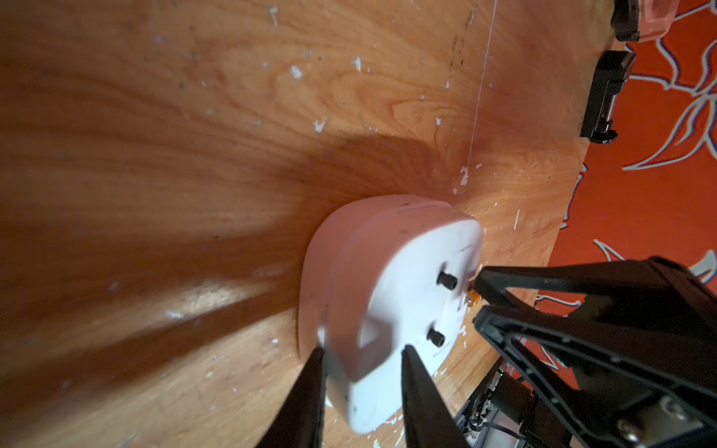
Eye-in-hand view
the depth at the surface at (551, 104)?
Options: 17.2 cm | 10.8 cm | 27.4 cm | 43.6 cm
27.4 cm
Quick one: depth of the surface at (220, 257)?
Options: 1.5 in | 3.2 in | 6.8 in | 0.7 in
3.2 in
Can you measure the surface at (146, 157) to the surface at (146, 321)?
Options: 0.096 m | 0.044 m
0.044 m
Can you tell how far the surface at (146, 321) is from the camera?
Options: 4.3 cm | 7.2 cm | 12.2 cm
7.2 cm
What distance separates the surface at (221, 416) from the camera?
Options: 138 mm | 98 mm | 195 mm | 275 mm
98 mm
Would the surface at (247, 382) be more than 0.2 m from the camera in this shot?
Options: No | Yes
No
